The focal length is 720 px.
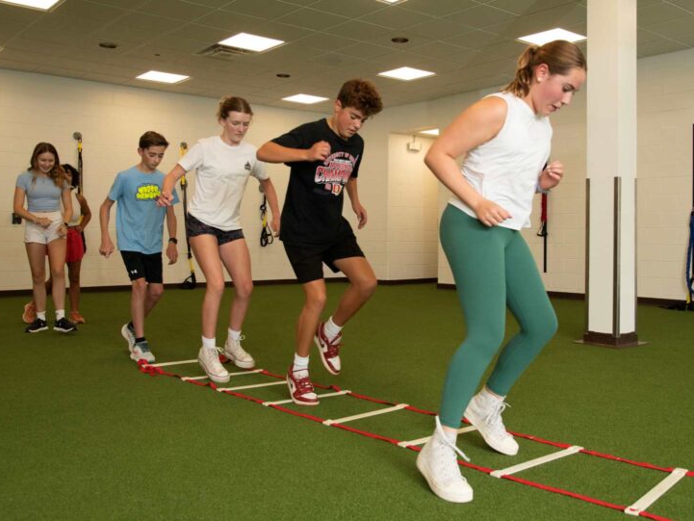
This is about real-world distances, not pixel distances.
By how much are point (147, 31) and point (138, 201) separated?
12.9ft

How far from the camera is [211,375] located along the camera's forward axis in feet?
12.4

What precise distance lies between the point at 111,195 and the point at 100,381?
127cm

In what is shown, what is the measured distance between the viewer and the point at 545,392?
350 cm

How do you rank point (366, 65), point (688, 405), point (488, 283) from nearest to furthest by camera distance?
point (488, 283) → point (688, 405) → point (366, 65)

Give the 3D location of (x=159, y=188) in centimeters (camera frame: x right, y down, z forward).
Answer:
(-119, -46, 465)

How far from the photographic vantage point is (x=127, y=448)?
103 inches

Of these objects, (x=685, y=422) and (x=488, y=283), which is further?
(x=685, y=422)

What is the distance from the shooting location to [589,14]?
5439mm

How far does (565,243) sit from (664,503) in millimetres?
7775

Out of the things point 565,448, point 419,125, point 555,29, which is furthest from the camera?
point 419,125

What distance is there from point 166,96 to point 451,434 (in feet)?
31.7

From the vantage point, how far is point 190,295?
31.2 feet

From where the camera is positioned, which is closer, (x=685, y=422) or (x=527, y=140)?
(x=527, y=140)

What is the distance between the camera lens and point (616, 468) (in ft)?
7.60

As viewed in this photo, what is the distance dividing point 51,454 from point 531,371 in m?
2.54

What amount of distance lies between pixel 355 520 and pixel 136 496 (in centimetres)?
66

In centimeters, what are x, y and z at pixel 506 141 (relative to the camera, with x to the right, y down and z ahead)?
(48, -36, 212)

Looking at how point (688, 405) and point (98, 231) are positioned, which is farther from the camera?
point (98, 231)

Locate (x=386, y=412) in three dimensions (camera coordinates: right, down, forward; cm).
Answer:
(17, 66, 310)

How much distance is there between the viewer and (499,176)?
7.07 feet

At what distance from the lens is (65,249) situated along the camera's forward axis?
19.3ft

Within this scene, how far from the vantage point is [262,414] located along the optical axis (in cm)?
309
